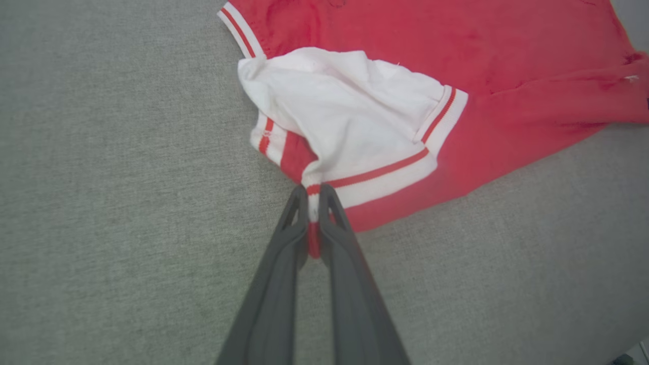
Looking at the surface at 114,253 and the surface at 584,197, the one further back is the surface at 584,197.
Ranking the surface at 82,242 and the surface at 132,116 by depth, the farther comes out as the surface at 132,116.
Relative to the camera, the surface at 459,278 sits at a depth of 15.1 cm.
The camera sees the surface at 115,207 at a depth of 13.5 cm.
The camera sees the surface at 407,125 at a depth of 16.1 cm.
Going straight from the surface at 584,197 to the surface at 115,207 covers 31.8 cm.
